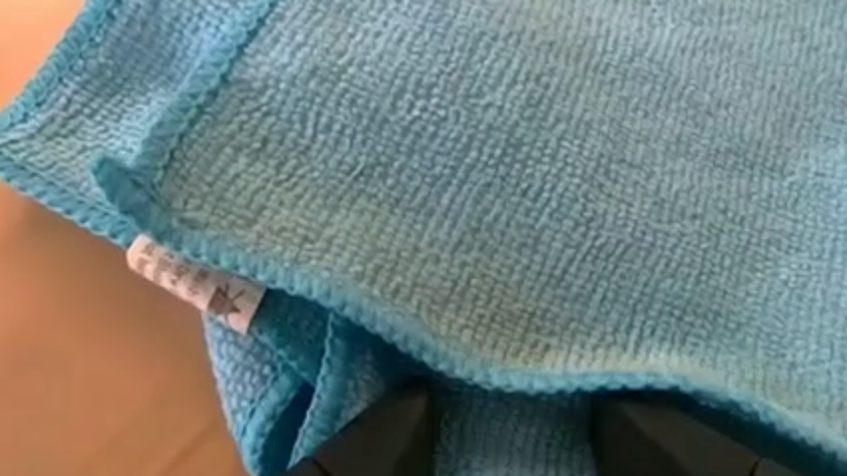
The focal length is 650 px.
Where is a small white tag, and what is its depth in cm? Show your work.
Position in the image: (188, 281)
Endpoints: (126, 251), (256, 312)
Size in the image = sqrt((256 - 126)^2 + (312 - 251)^2) = 144 px
Actual size ≈ 2.3 cm
Depth = focal length * actual size / size in the image = 650 * 2.3 / 144 = 10.4 cm
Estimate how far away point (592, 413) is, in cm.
10.6
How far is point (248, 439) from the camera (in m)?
0.10
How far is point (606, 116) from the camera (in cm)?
13.2
